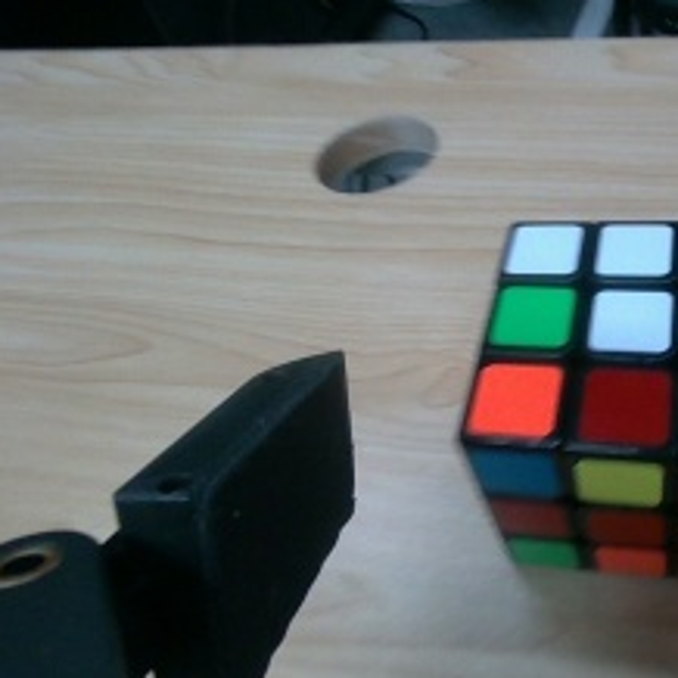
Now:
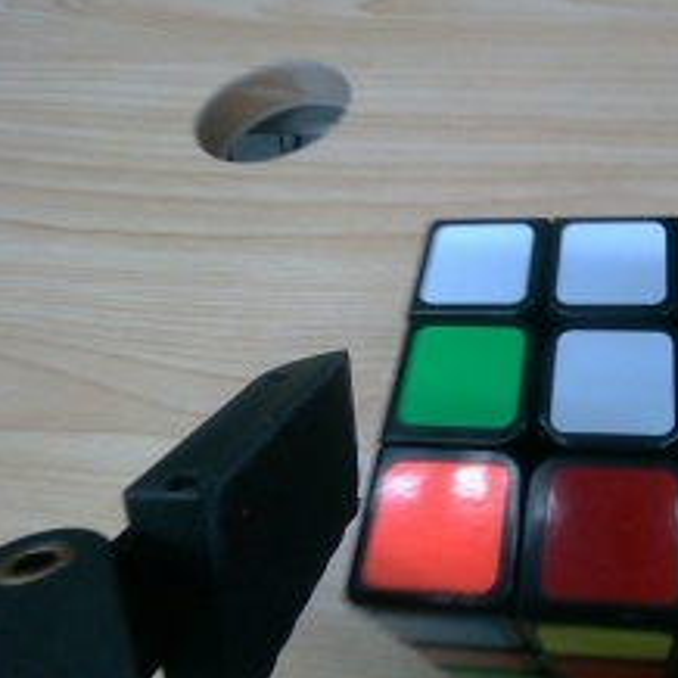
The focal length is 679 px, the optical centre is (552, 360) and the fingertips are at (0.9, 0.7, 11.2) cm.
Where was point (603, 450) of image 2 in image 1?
[621, 361]
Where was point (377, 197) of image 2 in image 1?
[458, 221]
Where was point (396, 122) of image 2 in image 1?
[474, 165]
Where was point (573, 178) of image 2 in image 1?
[615, 209]
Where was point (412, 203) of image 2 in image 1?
[485, 226]
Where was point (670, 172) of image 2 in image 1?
out of view
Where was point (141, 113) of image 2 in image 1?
[272, 155]
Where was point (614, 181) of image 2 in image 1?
[647, 211]
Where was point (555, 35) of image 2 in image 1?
[604, 98]
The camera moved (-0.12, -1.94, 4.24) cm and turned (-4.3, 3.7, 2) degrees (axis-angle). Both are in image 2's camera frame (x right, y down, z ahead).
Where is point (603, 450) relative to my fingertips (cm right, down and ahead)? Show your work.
In image 1: (621, 361)
Lens distortion: small
Without the rotation = (621, 361) rotated by (4.3, -3.7, -2) degrees = (576, 308)
Disparity in y = 308 - 450 = -142 px
Pixels from centre = 308 - 360 = -52 px
Depth = (focal length · move down - pixels from centre · move ahead) / disparity = (679 · (-1.94) - (-52) · 4.24) / (-142) = (-1317.26 - (-220.48)) / (-142) = -1096.78 / (-142) = 7.7 cm
Right of the camera = (x - centre x) · depth / focal length = (603 - 552) · 7.7 / 679 = 0.6 cm
Down from the camera = (y - centre y) · depth / focal length = (450 - 360) · 7.7 / 679 = 1.0 cm
From the fingertips = (right, down, depth) - fingertips = (0.6, 1.0, 7.7) - (0.9, 0.7, 11.2) = (-0.3, 0.3, -3.5) cm
Between the fingers? maybe
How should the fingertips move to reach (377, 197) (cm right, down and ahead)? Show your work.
In image 1: (458, 221)
Lens distortion: small
Without the rotation = (458, 221) rotated by (4.3, -3.7, -2) degrees = (405, 169)
Disparity in x = 405 - 377 = 28 px
Pixels from centre = 405 - 552 = -147 px
Depth = (focal length · move right - pixels from centre · move ahead) / disparity = (679 · (-0.12) - (-147) · 4.24) / 28 = (-81.48 - (-623.28)) / 28 = 541.8 / 28 = 19.3 cm
Right of the camera = (x - centre x) · depth / focal length = (377 - 552) · 19.3 / 679 = -5.0 cm
Down from the camera = (y - centre y) · depth / focal length = (197 - 360) · 19.3 / 679 = -4.6 cm
From the fingertips = (right, down, depth) - fingertips = (-5.0, -4.6, 19.3) - (0.9, 0.7, 11.2) = (-5.9, -5.3, 8.1) cm
Between the fingers? no
